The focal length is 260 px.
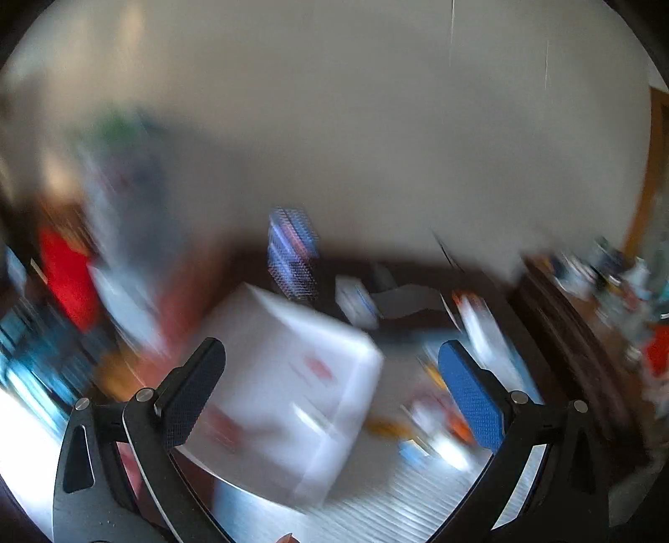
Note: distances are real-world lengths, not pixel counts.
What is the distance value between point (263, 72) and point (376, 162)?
424mm

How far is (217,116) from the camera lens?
1.938 ft

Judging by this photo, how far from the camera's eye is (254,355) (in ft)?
1.392

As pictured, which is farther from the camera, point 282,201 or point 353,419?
point 282,201

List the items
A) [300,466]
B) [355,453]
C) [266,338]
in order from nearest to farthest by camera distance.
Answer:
[300,466] < [355,453] < [266,338]

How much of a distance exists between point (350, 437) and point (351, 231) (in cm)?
61.5

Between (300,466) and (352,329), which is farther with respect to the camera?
(352,329)

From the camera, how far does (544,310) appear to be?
707 mm

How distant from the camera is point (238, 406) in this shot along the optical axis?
0.337 m

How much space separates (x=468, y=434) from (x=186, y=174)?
37.93 inches

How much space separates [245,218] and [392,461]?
2.454 ft

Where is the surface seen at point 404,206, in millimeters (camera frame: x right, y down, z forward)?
(227, -209, 764)

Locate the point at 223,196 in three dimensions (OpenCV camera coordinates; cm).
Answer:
(-33.6, -23.7, 72.8)

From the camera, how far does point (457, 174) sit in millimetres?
701

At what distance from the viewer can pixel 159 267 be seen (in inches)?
24.50

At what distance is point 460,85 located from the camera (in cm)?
54.1

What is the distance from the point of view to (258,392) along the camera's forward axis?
0.365 meters

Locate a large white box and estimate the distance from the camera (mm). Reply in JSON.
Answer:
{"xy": [289, 393], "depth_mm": 374}
